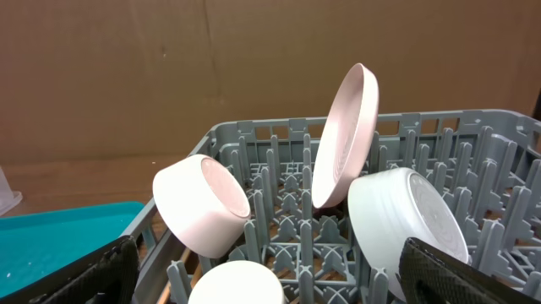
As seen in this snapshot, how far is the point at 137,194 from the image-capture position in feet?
1.65

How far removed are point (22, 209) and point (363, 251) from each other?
0.59m

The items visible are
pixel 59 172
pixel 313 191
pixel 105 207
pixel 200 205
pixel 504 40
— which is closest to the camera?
pixel 200 205

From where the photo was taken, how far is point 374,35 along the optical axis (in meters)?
0.52

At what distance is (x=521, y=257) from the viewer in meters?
0.28

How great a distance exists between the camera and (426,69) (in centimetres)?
53.7

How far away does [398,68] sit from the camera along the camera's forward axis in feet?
1.77

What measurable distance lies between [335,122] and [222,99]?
10.83 inches

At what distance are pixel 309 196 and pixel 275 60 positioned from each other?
1.023ft

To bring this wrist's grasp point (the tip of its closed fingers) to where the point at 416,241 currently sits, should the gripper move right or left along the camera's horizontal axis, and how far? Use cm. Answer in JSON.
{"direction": "right", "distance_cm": 4.8}

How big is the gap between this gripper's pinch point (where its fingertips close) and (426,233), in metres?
0.15

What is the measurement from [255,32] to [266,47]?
3.5 cm

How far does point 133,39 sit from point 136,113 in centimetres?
15.8

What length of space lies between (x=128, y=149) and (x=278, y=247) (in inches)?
19.51

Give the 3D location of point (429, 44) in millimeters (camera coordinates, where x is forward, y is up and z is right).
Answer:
(517, 203, 308)

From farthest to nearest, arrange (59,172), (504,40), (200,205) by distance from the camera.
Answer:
(59,172) → (504,40) → (200,205)

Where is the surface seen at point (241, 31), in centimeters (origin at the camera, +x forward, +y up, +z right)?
(52.8, 23.1, -5.2)

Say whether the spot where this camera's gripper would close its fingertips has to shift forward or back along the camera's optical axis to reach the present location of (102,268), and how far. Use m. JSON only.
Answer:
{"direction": "back", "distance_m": 0.020}

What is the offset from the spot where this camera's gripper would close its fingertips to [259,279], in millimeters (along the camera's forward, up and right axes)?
(71, -43, -5)

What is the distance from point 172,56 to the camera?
1.825 feet

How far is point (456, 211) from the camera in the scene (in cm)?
28.8

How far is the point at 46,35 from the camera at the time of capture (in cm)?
55.5

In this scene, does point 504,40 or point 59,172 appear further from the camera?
point 59,172

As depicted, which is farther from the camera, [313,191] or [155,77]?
[155,77]

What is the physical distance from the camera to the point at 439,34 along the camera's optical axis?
1.669 ft

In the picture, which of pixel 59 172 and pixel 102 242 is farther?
pixel 59 172

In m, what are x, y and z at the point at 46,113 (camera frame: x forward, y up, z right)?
(0.631, 0.087, -0.513)
